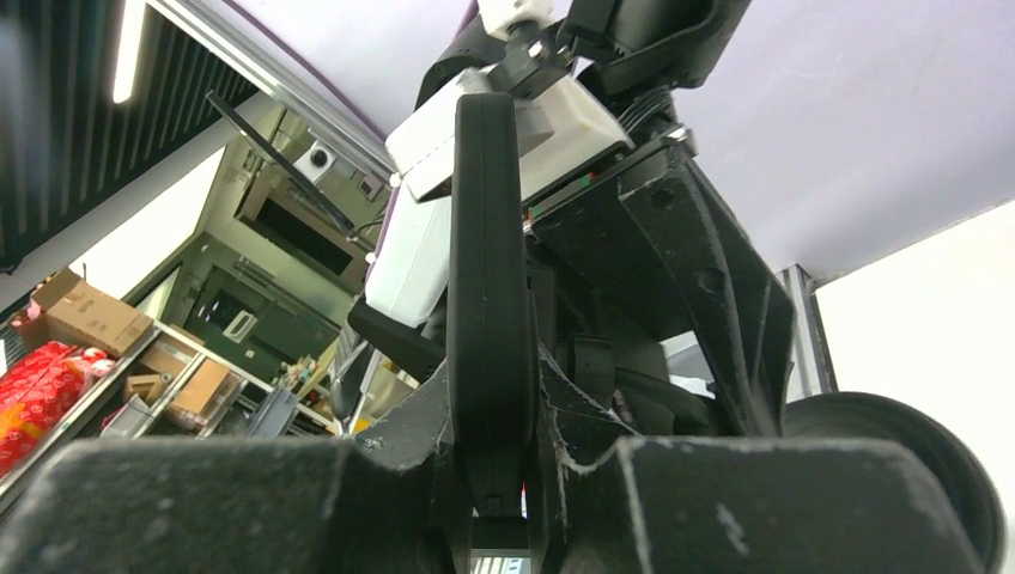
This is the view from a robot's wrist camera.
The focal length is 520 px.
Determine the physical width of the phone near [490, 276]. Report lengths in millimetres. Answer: around 14mm
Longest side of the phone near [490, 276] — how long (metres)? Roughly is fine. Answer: around 0.09m
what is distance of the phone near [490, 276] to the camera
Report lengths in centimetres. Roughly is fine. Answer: around 9cm
